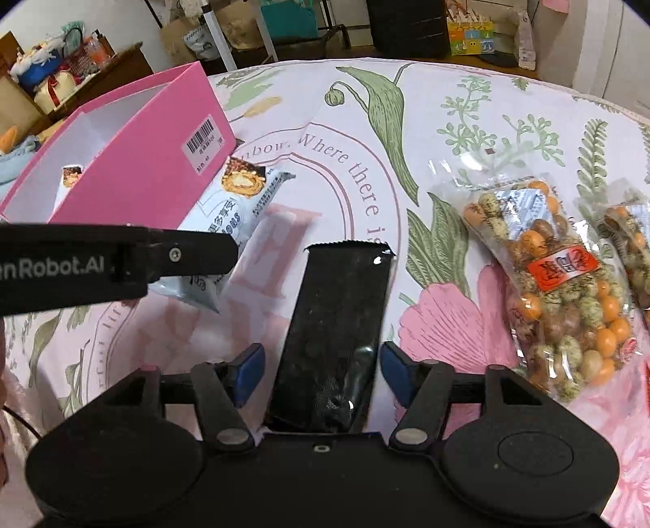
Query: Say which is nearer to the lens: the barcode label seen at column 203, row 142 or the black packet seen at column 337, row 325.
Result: the black packet
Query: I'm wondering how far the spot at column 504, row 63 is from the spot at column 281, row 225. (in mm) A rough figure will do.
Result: 1593 mm
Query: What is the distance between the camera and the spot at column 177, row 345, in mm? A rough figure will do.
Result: 198 mm
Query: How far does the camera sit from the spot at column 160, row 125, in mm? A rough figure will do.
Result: 195 mm
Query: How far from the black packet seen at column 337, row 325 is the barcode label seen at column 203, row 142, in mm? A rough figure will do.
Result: 221 mm
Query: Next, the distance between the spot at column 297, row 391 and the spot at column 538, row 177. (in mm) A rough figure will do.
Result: 234 mm
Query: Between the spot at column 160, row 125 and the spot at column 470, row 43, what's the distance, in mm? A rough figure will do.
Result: 1601 mm
